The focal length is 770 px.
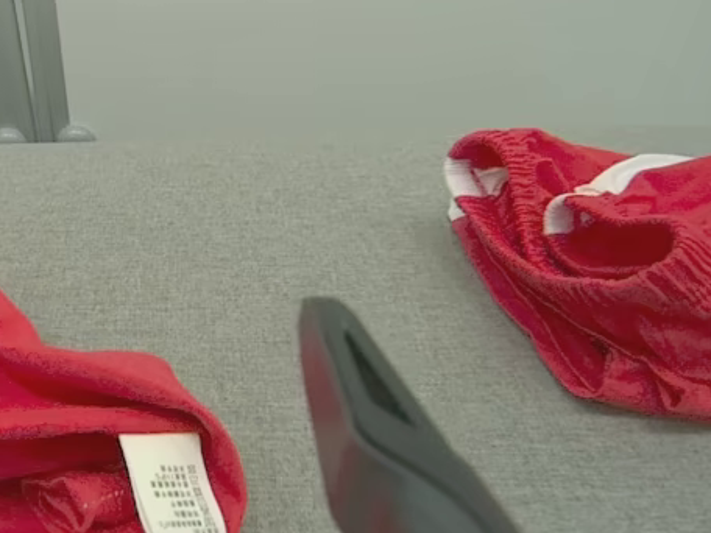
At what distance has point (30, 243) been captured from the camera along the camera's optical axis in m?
0.332

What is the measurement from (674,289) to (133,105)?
565 mm

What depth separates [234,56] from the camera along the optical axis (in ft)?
2.319

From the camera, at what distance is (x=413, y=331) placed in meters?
0.314

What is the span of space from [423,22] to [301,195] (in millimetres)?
378

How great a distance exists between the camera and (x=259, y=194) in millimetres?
393

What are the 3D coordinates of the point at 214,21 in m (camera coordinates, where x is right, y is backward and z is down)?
(-0.121, -0.684, -0.219)

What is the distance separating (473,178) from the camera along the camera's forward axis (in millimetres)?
353

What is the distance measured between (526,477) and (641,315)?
2.51 inches

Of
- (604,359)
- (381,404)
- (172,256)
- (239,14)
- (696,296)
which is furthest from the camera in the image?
(239,14)

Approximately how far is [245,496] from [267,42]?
0.557 m

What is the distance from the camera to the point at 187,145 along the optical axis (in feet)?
1.462

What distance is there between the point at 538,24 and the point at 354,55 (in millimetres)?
155

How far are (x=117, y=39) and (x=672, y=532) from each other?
588mm

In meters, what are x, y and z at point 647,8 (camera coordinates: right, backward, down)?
(0.239, -0.750, -0.220)

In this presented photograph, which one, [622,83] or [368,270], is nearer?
[368,270]

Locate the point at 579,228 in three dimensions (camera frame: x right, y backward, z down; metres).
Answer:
(0.082, -0.337, -0.015)

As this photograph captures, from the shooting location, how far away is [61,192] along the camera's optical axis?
0.378m

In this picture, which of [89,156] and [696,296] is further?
[89,156]

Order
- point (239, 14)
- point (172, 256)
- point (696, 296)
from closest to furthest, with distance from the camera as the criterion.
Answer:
point (696, 296) → point (172, 256) → point (239, 14)

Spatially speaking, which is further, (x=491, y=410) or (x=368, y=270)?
(x=368, y=270)

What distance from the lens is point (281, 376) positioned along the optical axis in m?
0.284

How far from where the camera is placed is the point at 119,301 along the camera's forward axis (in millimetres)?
304
